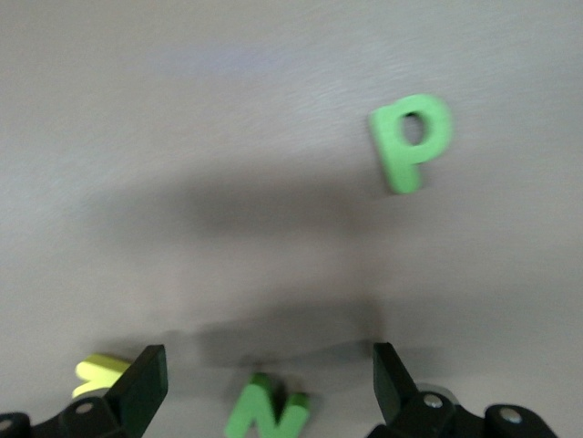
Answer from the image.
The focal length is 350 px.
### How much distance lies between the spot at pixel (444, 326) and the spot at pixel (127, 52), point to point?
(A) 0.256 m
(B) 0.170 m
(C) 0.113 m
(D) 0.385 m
B

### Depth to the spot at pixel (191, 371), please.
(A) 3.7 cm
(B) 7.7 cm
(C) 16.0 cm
C

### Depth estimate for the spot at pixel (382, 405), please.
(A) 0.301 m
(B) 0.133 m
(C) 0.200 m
B

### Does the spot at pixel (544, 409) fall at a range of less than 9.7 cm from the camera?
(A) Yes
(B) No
B

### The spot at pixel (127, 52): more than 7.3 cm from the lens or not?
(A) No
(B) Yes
B

